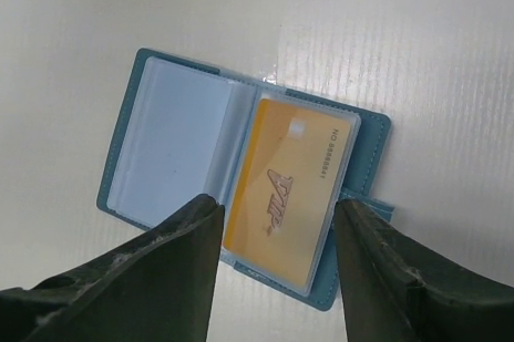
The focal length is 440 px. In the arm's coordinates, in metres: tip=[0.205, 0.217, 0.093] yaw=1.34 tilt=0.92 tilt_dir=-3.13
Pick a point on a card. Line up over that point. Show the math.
Card: pixel (298, 148)
Where the gripper would land: (321, 195)
Error right in the picture ≈ -0.013 m
Error up in the picture ≈ 0.023 m
Picture right, in the arm's axes = (cos(yaw), sin(yaw)) = (cos(1.34), sin(1.34)) = (0.229, 0.973)
Picture up, in the arm's axes = (-sin(yaw), cos(yaw)) = (-0.973, 0.229)
Move = error right × picture right + error up × picture up = -0.013 × (0.229, 0.973) + 0.023 × (-0.973, 0.229) = (-0.025, -0.007) m
Target = tip + move = (0.205, 0.217) + (-0.025, -0.007) = (0.180, 0.210) m
Length of the move = √((-0.025)² + (-0.007)²) = 0.026 m
Already lined up (within 0.02 m)? 0.026 ≥ 0.02, so no
